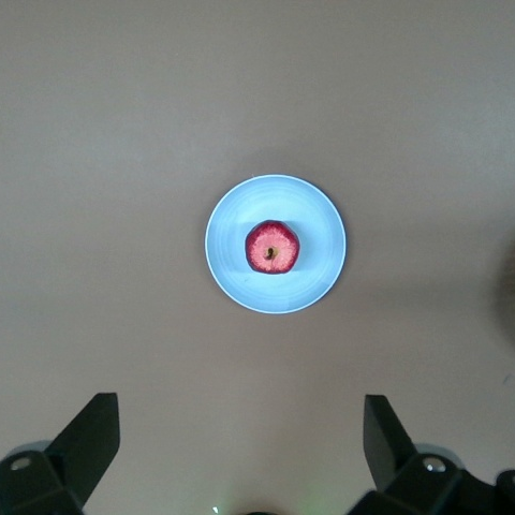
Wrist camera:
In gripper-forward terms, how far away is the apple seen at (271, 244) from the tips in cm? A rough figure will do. 37 centimetres.
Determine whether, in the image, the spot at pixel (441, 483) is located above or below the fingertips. Below.
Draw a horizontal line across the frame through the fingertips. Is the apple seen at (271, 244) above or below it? Above.
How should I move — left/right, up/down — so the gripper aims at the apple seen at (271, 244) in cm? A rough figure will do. Right by 2 centimetres, up by 5 centimetres.
